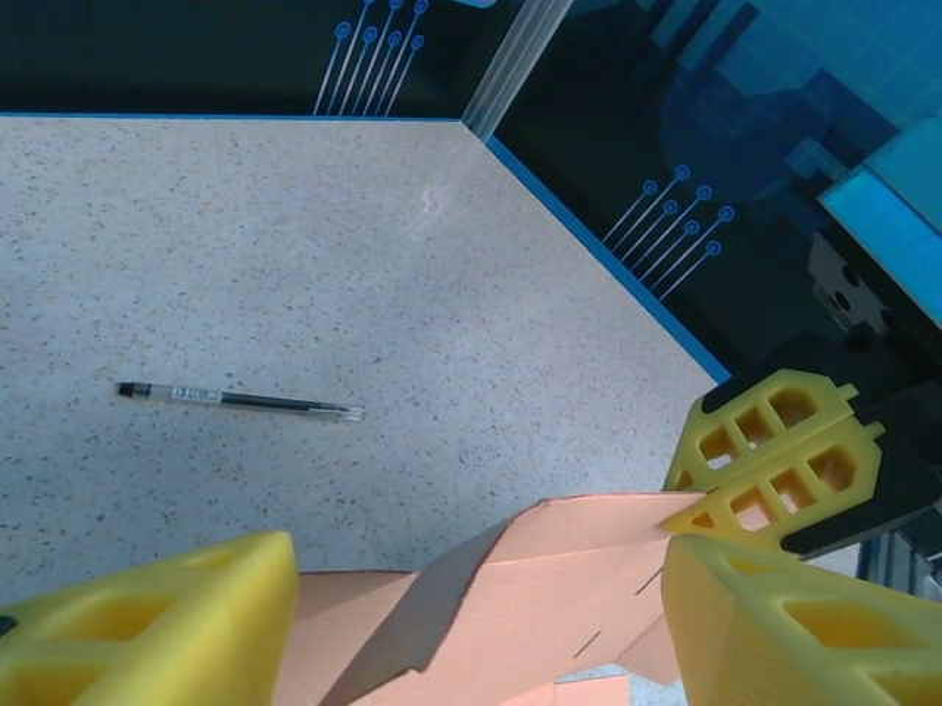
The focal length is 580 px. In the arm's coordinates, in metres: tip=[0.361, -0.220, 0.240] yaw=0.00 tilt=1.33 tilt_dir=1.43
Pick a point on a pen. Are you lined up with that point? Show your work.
Pen: at (168, 393)
Where the gripper would land if lowered vertically: (411, 619)
Gap right in the picture ≈ -0.083 m
Gap up in the picture ≈ 0.175 m
Picture right, in the arm's axes = (cos(yaw), sin(yaw)) = (cos(0.00), sin(0.00)) = (1.000, 0.000)
Picture up, in the arm's axes = (-sin(yaw), cos(yaw)) = (0.000, 1.000)
Move = gap right × picture right + gap up × picture up = -0.083 × (1.000, 0.000) + 0.175 × (0.000, 1.000) = (-0.083, 0.175) m
New position = tip + move = (0.361, -0.220) + (-0.083, 0.175) = (0.278, -0.045) m
Length of the move = √((-0.083)² + 0.175²) = 0.194 m
Lined up (within 0.02 m)? 0.194 ≥ 0.02, so no
